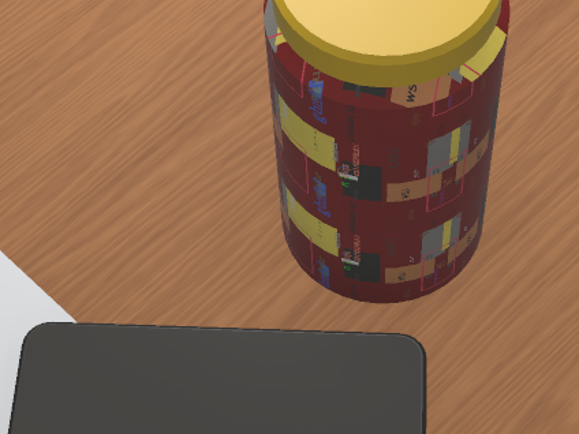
Please tell me the depth of the phone @ (216, 421) as seen from the camera.
a. 13.4 in b. 21.3 in
b
The jar @ (385, 86) — depth?
a. 17.8 in b. 32.0 in c. 9.9 in
a
Where along the depth axis is pixel (14, 112), counting from the camera?
a. 24.5 in b. 35.0 in
a
Pixel (388, 8) vs pixel (163, 375), which is nearer the lens?
a. pixel (388, 8) b. pixel (163, 375)
a
